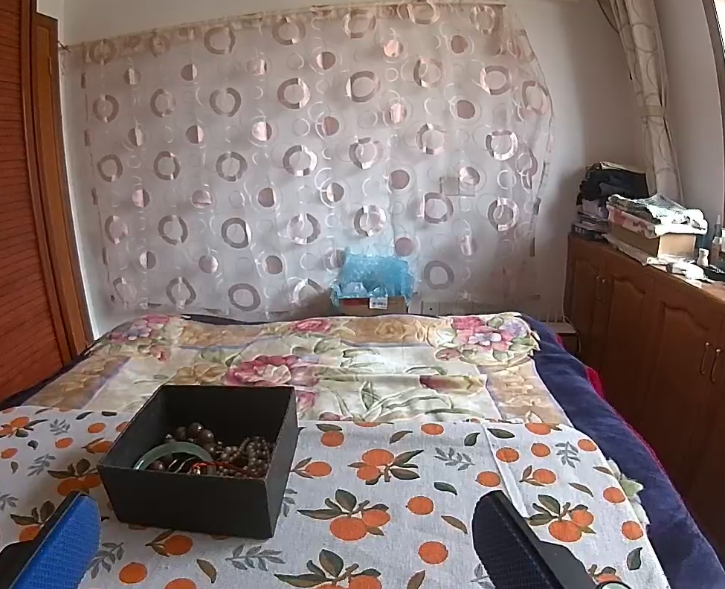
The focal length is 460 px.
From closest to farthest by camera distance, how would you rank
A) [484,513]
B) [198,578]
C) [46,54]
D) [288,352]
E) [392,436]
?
1. [484,513]
2. [198,578]
3. [392,436]
4. [288,352]
5. [46,54]

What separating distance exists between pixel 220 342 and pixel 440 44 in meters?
1.649

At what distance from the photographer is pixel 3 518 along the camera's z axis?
0.856 ft

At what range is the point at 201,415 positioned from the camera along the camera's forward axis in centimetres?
38.3

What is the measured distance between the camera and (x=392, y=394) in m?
1.068

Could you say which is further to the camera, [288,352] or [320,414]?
[288,352]

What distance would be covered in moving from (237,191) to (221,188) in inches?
3.07

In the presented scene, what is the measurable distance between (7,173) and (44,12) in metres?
1.433

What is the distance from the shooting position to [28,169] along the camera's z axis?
1071mm

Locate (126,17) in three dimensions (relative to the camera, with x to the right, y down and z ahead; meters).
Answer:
(-1.112, -1.503, 1.827)

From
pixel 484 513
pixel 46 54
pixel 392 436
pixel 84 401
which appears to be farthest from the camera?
pixel 46 54

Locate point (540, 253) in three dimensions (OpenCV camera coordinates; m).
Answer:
(0.880, -0.221, 2.139)

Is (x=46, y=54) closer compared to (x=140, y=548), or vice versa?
(x=140, y=548)

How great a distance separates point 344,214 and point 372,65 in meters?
0.735

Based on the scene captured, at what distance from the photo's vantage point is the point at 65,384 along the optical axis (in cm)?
98.8

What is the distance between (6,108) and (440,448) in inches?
54.60

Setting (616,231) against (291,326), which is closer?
(291,326)

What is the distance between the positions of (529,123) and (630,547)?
2082mm

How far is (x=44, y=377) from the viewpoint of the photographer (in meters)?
1.123

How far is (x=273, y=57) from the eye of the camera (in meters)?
1.915

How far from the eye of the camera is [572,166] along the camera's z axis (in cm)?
203.9

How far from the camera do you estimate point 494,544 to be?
0.296 ft

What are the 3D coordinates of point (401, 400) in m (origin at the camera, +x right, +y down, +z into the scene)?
(0.092, 0.241, 1.039)
